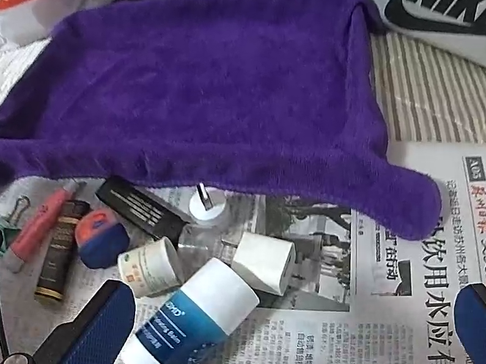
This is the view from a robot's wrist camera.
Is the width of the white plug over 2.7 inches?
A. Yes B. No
B
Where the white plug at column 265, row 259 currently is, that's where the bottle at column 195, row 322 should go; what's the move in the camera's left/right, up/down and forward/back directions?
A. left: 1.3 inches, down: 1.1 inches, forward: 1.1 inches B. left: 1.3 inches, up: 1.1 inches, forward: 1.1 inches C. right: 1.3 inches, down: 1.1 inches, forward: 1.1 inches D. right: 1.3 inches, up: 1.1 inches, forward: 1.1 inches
D
